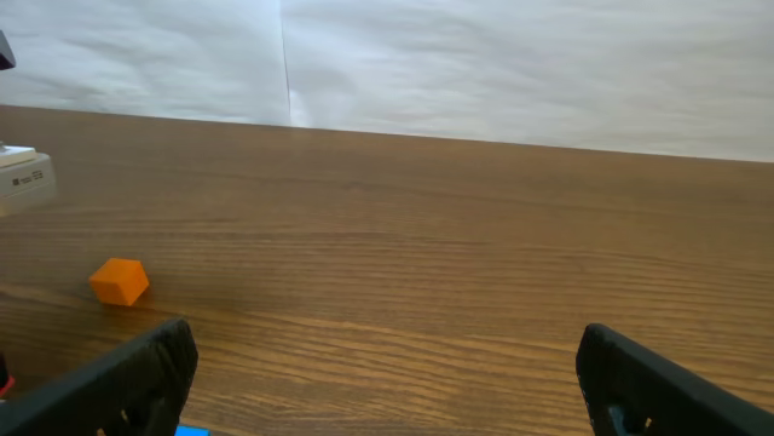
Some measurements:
Q: lateral offset of the orange cube from the gripper fingers (millimetres)?
A: 214 to the left
Q: How far forward until the jaws are level with the orange cube (millimetres)? Just the number.
A: 174
